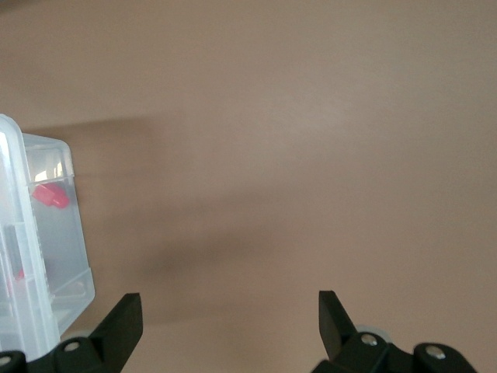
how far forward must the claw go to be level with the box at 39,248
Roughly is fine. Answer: 24 cm.
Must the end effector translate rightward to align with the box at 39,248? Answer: no
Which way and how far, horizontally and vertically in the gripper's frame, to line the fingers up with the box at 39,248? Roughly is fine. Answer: 27 cm left, 5 cm down.
